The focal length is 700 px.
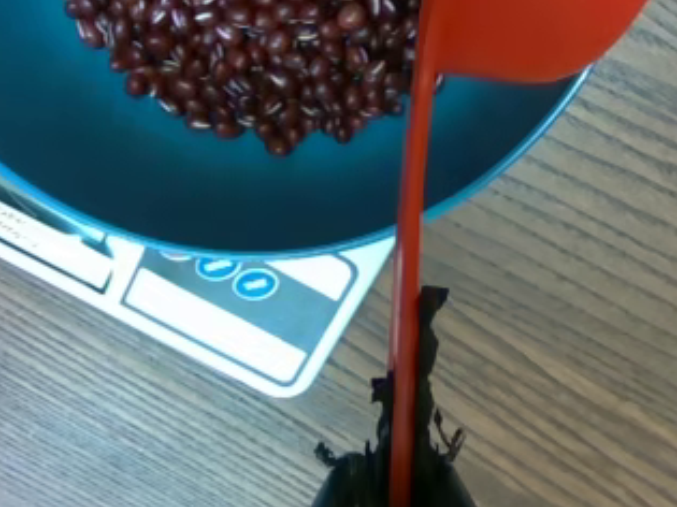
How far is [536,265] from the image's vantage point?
10.02 inches

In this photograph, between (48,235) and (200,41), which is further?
(48,235)

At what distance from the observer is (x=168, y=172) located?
185 mm

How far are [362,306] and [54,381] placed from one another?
0.12m

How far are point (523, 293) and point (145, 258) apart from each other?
0.14m

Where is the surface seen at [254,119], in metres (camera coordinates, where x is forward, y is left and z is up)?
(0.202, 0.023, 0.038)

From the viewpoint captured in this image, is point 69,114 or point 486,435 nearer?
point 69,114

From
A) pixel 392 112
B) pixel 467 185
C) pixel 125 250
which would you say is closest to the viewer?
pixel 467 185

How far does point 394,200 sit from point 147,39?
0.278 ft

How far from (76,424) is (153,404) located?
0.03 meters

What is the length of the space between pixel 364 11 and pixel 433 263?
4.12 inches

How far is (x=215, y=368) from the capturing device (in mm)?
259

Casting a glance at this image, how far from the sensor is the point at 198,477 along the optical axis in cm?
28.6

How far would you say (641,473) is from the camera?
0.27 m

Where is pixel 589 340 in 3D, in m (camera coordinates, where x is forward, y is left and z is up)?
(0.259, -0.097, -0.033)

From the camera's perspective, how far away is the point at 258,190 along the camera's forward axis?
0.19 m

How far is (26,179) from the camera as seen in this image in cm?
15.6

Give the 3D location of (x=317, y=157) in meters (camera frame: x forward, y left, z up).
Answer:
(0.201, 0.005, 0.027)

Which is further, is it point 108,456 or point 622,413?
point 108,456

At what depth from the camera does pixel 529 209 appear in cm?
25.0

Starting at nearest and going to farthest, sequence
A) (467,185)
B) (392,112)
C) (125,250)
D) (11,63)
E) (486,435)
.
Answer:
(467,185)
(11,63)
(392,112)
(125,250)
(486,435)

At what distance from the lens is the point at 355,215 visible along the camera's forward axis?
16.4 cm

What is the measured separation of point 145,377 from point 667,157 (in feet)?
0.70
